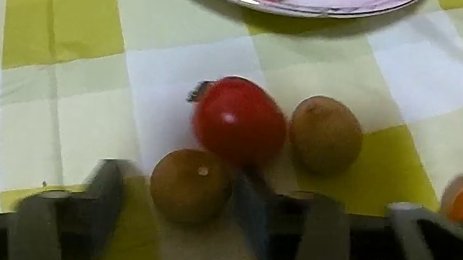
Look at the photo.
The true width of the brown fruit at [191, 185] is 1.1 inches.
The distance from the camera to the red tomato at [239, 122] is 6.3 inches.
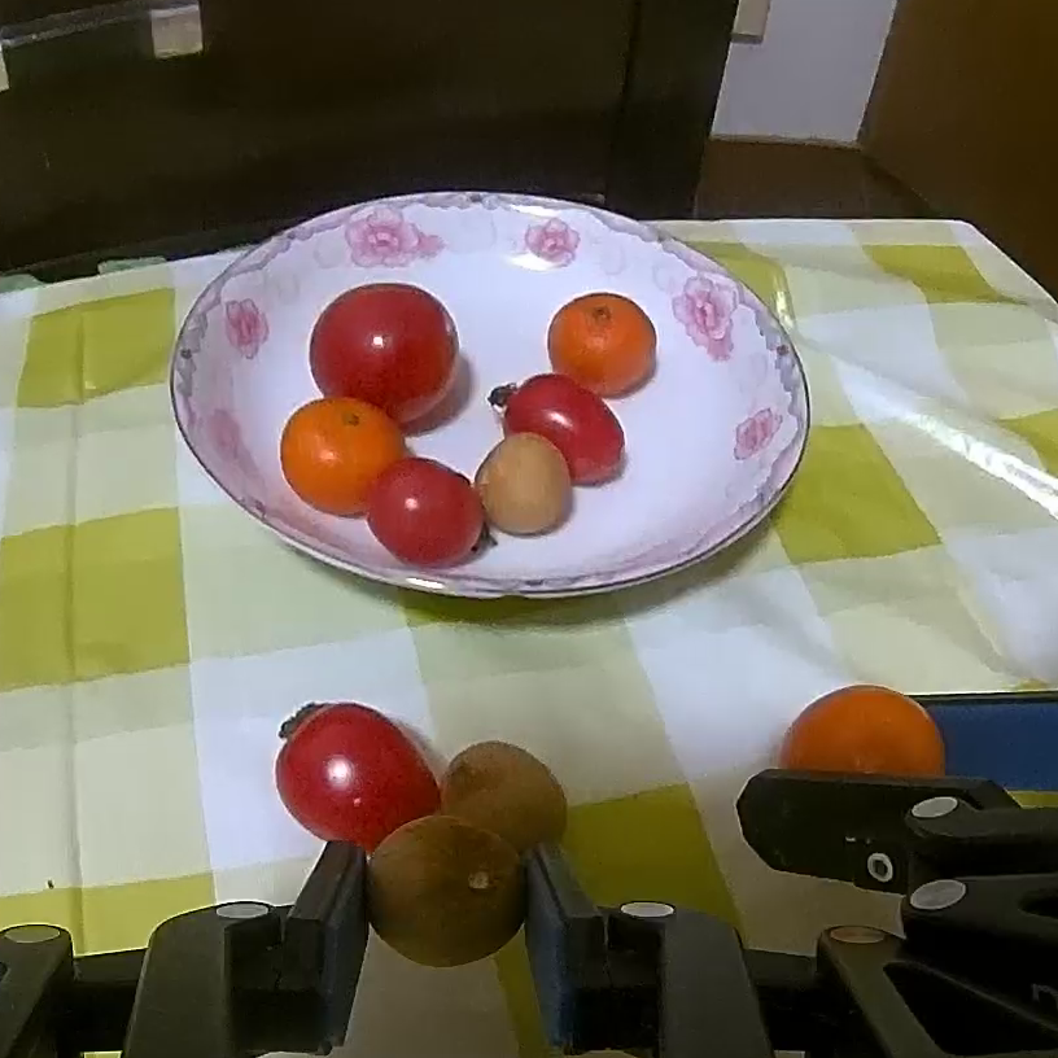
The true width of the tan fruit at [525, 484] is 1.0 inches.
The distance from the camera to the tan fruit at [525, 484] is 9.7 inches.
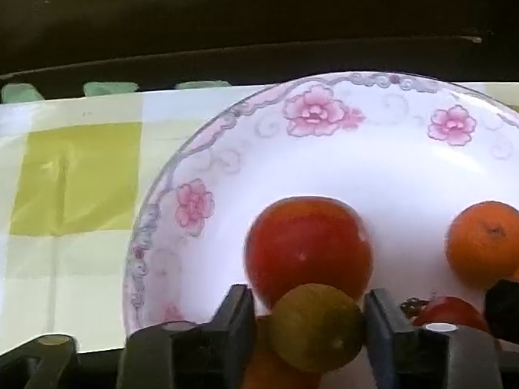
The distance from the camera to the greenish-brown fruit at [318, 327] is 5.4 inches.
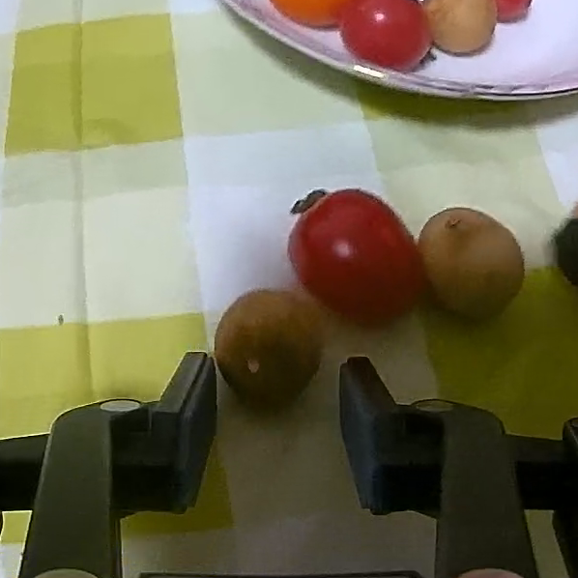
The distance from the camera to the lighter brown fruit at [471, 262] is 7.0 inches.
